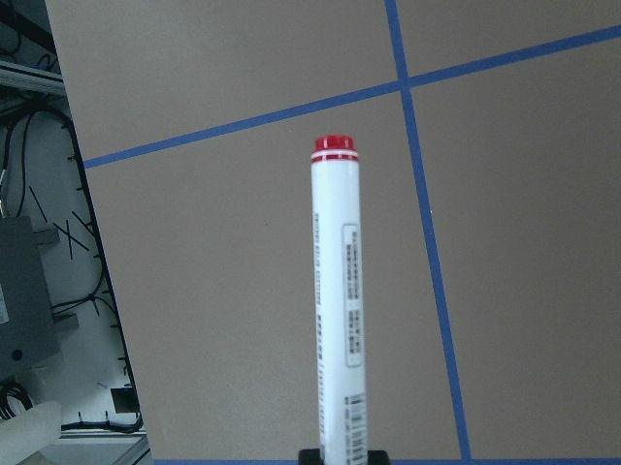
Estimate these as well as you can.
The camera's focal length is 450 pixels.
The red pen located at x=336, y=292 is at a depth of five inches.
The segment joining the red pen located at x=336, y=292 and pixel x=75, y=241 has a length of fifty-nine inches.
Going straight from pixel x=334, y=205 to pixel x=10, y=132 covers sixty-six inches.
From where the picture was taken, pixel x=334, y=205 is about five inches away.
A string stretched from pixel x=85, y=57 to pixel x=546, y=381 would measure twenty-four inches.
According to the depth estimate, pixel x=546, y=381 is eighteen inches from the camera.
